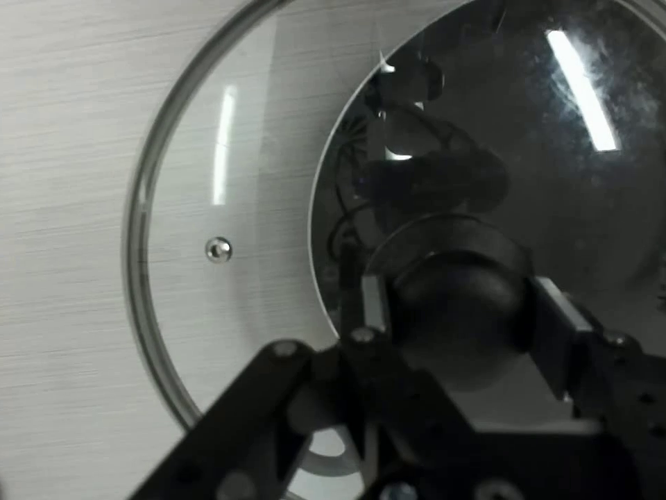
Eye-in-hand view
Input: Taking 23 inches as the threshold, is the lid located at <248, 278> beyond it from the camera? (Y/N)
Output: N
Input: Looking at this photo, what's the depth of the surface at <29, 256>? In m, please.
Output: 0.399
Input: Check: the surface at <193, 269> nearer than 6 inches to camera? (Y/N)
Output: N
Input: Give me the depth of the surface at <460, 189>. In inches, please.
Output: 7.7
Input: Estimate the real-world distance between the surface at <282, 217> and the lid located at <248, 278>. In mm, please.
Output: 55
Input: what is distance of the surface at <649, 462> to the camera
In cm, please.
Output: 7.7
